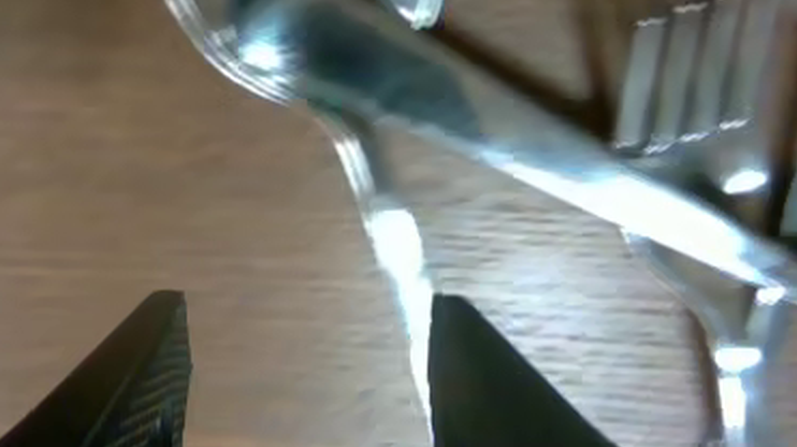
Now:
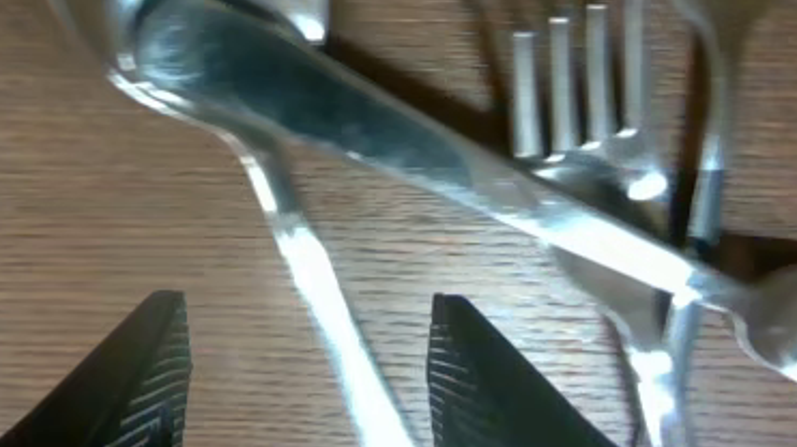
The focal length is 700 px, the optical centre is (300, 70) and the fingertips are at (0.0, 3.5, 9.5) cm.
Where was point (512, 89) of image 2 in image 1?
[619, 78]
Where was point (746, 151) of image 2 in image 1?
out of view
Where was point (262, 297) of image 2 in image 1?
[344, 281]
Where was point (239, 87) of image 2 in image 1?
[334, 67]
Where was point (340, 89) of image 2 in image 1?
[436, 71]
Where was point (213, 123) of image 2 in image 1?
[307, 104]
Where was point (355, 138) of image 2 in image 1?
[446, 121]
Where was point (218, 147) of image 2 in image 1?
[310, 128]
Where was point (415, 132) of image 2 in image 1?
[507, 116]
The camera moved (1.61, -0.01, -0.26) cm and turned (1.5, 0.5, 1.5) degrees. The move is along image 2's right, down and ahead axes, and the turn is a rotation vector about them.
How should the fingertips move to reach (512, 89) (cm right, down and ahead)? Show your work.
In image 1: (619, 78)
Lens distortion: small
With the camera's turn undone = (619, 78) rotated by (-1.5, -0.5, -1.5) degrees = (612, 88)
Parallax in x = 612 - 512 = 100 px
Pixels from centre = 612 - 300 = 312 px
Depth = (focal length * move right - pixels from centre * move ahead) / parallax = (700 * 1.61 - 312 * (-0.26)) / 100 = (1127 - (-81.12)) / 100 = 1208.12 / 100 = 12.1 cm
Right of the camera = (x - centre x) * depth / focal length = (512 - 300) * 12.1 / 700 = 3.7 cm
Down from the camera = (y - centre y) * depth / focal length = (89 - 70) * 12.1 / 700 = 0.3 cm
Offset = (right, down, depth) - fingertips = (3.7, 0.3, 12.1) - (0.0, 3.5, 9.5) = (3.7, -3.2, 2.6) cm
Between the fingers? no
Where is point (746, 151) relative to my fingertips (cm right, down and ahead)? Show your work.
In image 1: out of view, so can't triangulate
Estimated depth ~ 13.0 cm
Right of the camera = (x - centre x) * depth / focal length = (746 - 300) * 13.0 / 700 = 8.3 cm
Down from the camera = (y - centre y) * depth / focal length = (151 - 70) * 13.0 / 700 = 1.5 cm
Offset = (right, down, depth) - fingertips = (8.3, 1.5, 13.0) - (0.0, 3.5, 9.5) = (8.3, -2.0, 3.5) cm
Between the fingers? no
